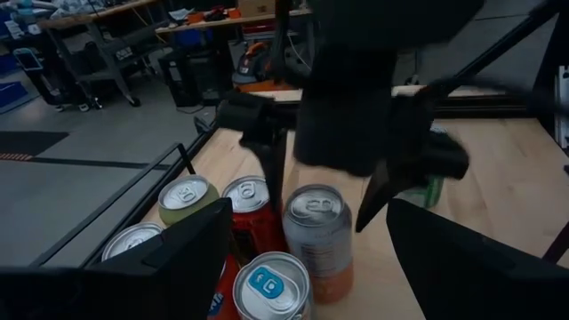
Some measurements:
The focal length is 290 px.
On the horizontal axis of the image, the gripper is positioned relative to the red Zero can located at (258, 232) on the right.
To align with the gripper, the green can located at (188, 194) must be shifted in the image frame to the right.
